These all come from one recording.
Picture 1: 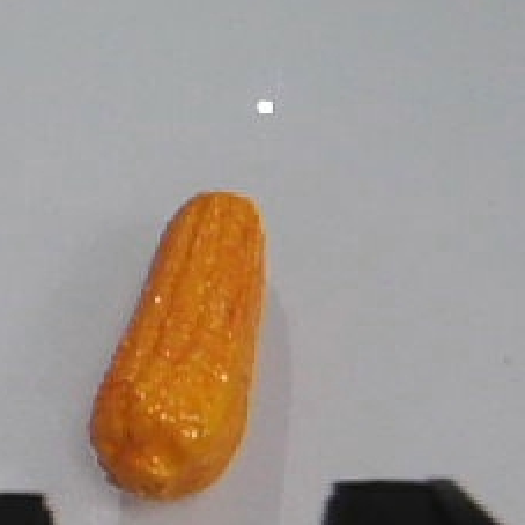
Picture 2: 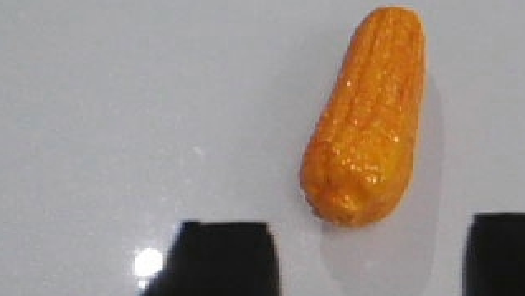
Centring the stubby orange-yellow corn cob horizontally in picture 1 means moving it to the right.
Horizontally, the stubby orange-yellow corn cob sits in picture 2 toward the right.
